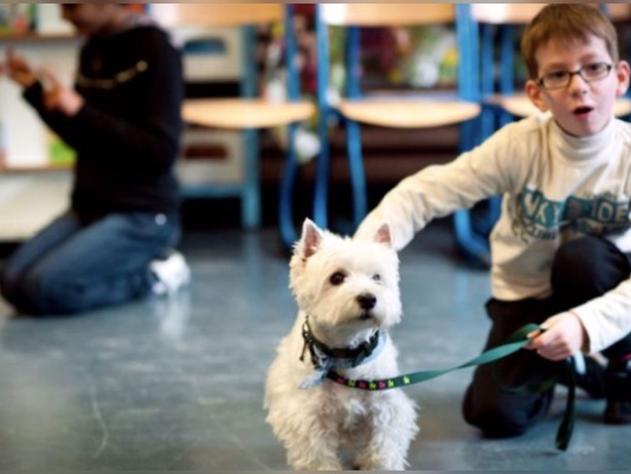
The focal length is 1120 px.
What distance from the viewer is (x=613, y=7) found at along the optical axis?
15.9ft

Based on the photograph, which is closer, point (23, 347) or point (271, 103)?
point (23, 347)

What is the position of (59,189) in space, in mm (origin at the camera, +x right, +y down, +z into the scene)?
(-1099, -206, 4821)

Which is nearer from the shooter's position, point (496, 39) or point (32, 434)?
point (32, 434)

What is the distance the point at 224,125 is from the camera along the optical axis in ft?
14.8

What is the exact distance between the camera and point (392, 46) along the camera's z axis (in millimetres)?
5935

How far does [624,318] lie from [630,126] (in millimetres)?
486

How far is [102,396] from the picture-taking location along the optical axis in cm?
283

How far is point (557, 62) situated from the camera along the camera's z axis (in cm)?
221

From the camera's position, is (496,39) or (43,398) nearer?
(43,398)

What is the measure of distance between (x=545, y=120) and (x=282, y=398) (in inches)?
34.8

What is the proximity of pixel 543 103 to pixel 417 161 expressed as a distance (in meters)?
3.55

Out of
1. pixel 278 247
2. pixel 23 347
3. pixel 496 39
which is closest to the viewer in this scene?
pixel 23 347

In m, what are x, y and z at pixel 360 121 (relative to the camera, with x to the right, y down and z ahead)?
(0.18, -0.46, 4.49)

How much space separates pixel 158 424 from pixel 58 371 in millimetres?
601

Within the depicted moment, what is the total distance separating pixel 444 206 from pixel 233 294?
5.86ft

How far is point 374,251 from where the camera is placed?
1.84 meters

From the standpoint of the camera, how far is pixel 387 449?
202 cm

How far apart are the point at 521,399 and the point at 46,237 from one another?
85.7 inches

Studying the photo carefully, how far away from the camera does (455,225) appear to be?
16.0 feet

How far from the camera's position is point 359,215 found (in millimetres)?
4747

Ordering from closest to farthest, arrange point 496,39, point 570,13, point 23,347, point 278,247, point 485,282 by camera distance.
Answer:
point 570,13 → point 23,347 → point 485,282 → point 278,247 → point 496,39

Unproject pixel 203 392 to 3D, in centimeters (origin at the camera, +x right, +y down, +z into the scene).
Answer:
(-28, 39, 283)
